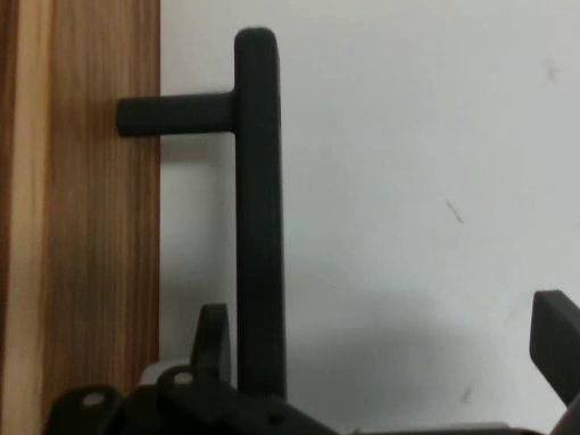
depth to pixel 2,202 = 16.9 cm
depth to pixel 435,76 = 28.6 cm
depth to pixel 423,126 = 28.2 cm
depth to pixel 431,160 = 27.9 cm
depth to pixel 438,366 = 26.4 cm
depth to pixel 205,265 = 28.2 cm
